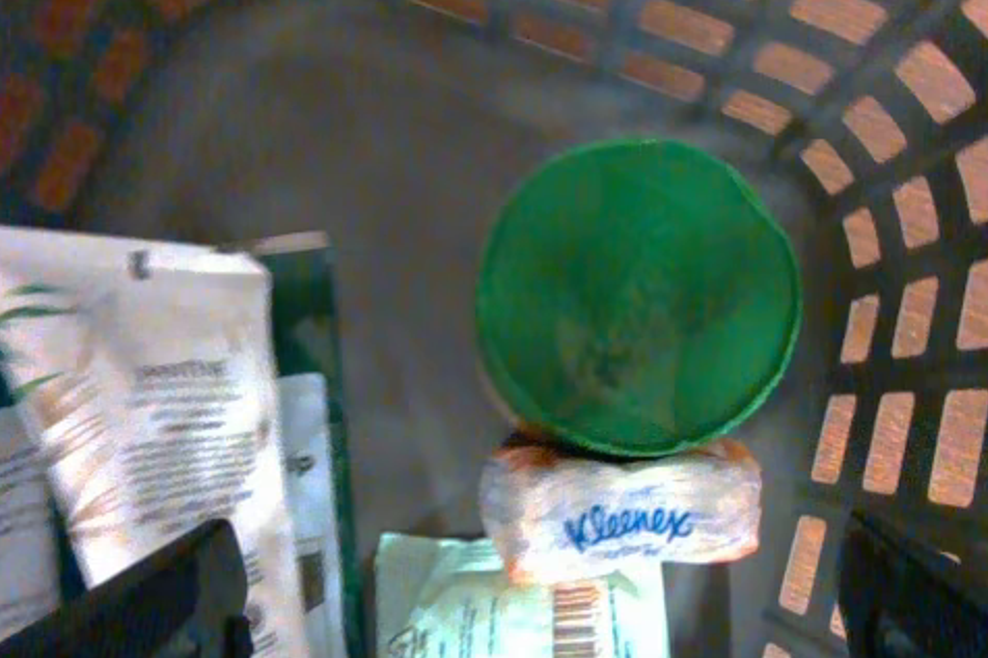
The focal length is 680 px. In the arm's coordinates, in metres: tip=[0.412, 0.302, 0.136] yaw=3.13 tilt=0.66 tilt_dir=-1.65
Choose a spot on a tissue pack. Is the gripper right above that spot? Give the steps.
Tissue pack: at (619, 517)
Where the gripper would land: (525, 526)
Error right in the picture ≈ 0.019 m
Error up in the picture ≈ 0.002 m
Picture right, in the arm's axes = (cos(yaw), sin(yaw)) = (cos(3.13), sin(3.13)) = (-1.000, 0.012)
Picture up, in the arm's axes = (-sin(yaw), cos(yaw)) = (-0.012, -1.000)
Move = error right · picture right + error up · picture up = 0.019 · (-1.000, 0.012) + 0.002 · (-0.012, -1.000) = (-0.019, -0.002) m
Target = tip + move = (0.412, 0.302) + (-0.019, -0.002) = (0.393, 0.300) m
Length of the move = √((-0.019)² + (-0.002)²) = 0.019 m
Lined up (within 0.02 m)? 0.019 < 0.02, so yes
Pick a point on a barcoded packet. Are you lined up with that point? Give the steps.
Barcoded packet: at (499, 621)
Where the gripper would land: (525, 526)
Error right in the picture ≈ -0.005 m
Error up in the picture ≈ -0.030 m
Picture right, in the arm's axes = (cos(yaw), sin(yaw)) = (cos(3.13), sin(3.13)) = (-1.000, 0.012)
Picture up, in the arm's axes = (-sin(yaw), cos(yaw)) = (-0.012, -1.000)
Move = error right · picture right + error up · picture up = -0.005 · (-1.000, 0.012) + (-0.030) · (-0.012, -1.000) = (0.005, 0.030) m
Target = tip + move = (0.412, 0.302) + (0.005, 0.030) = (0.417, 0.332) m
Length of the move = √(0.005² + 0.030²) = 0.030 m
Lined up (within 0.02 m)? 0.030 ≥ 0.02, so no
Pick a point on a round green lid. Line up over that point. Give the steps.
Round green lid: at (636, 295)
Where the gripper would land: (525, 526)
Error right in the picture ≈ 0.021 m
Error up in the picture ≈ 0.045 m
Picture right, in the arm's axes = (cos(yaw), sin(yaw)) = (cos(3.13), sin(3.13)) = (-1.000, 0.012)
Picture up, in the arm's axes = (-sin(yaw), cos(yaw)) = (-0.012, -1.000)
Move = error right · picture right + error up · picture up = 0.021 · (-1.000, 0.012) + 0.045 · (-0.012, -1.000) = (-0.022, -0.045) m
Target = tip + move = (0.412, 0.302) + (-0.022, -0.045) = (0.390, 0.257) m
Length of the move = √((-0.022)² + (-0.045)²) = 0.050 m
Lined up before moving (within 0.02 m)? 0.050 ≥ 0.02, so no
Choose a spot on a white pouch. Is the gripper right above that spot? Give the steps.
White pouch: at (150, 397)
Where the gripper would land: (525, 526)
Error right in the picture ≈ -0.089 m
Error up in the picture ≈ 0.026 m
Picture right, in the arm's axes = (cos(yaw), sin(yaw)) = (cos(3.13), sin(3.13)) = (-1.000, 0.012)
Picture up, in the arm's axes = (-sin(yaw), cos(yaw)) = (-0.012, -1.000)
Move = error right · picture right + error up · picture up = -0.089 · (-1.000, 0.012) + 0.026 · (-0.012, -1.000) = (0.089, -0.027) m
Target = tip + move = (0.412, 0.302) + (0.089, -0.027) = (0.501, 0.275) m
Length of the move = √(0.089² + (-0.027)²) = 0.093 m
Lined up (within 0.02 m)? 0.093 ≥ 0.02, so no
